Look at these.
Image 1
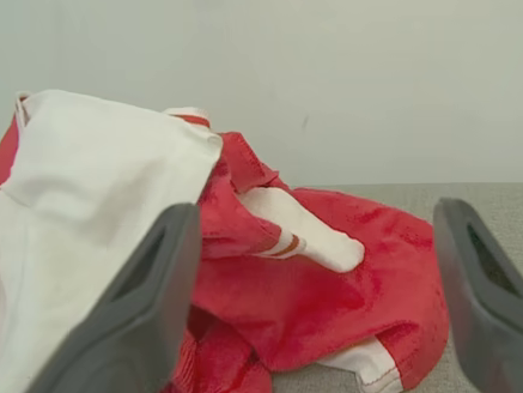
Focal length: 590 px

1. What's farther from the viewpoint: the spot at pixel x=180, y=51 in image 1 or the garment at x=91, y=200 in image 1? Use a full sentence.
Of the spot at pixel x=180, y=51 in image 1 and the garment at x=91, y=200 in image 1, the one farther from the camera is the spot at pixel x=180, y=51 in image 1.
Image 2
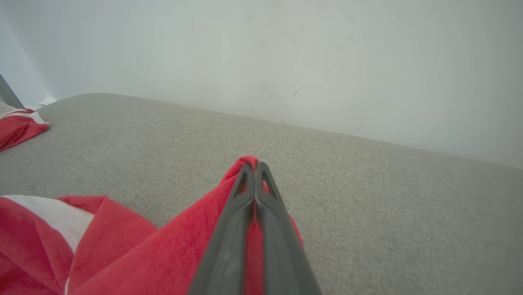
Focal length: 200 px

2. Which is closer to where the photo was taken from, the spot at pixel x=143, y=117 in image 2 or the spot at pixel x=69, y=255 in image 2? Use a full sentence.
Between the spot at pixel x=143, y=117 in image 2 and the spot at pixel x=69, y=255 in image 2, the one that comes first in depth is the spot at pixel x=69, y=255 in image 2.
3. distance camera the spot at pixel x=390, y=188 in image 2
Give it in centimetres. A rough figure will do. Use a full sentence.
Relative to the camera, the spot at pixel x=390, y=188 in image 2 sits at a depth of 22 cm.
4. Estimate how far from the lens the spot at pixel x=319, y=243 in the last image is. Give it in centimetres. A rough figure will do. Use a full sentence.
Seen from the camera, the spot at pixel x=319, y=243 in the last image lies at a depth of 17 cm.
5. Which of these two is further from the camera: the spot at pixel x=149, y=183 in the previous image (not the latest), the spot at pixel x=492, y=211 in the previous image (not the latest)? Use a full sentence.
As for the spot at pixel x=149, y=183 in the previous image (not the latest) and the spot at pixel x=492, y=211 in the previous image (not the latest), the farther away is the spot at pixel x=492, y=211 in the previous image (not the latest).
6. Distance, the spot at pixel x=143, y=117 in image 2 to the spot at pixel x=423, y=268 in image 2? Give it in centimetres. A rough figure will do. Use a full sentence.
The spot at pixel x=143, y=117 in image 2 and the spot at pixel x=423, y=268 in image 2 sit about 42 cm from each other.
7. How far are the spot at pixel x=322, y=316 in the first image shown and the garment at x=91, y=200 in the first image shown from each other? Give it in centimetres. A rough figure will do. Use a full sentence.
A straight line from the spot at pixel x=322, y=316 in the first image shown to the garment at x=91, y=200 in the first image shown would be 12 cm long.
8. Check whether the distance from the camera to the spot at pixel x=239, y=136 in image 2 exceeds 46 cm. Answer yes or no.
No
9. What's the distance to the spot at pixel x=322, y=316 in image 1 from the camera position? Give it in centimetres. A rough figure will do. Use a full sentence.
The camera sees the spot at pixel x=322, y=316 in image 1 at a depth of 28 cm.
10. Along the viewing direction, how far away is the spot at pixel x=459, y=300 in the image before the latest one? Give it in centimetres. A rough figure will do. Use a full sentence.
The spot at pixel x=459, y=300 in the image before the latest one is at a depth of 9 cm.
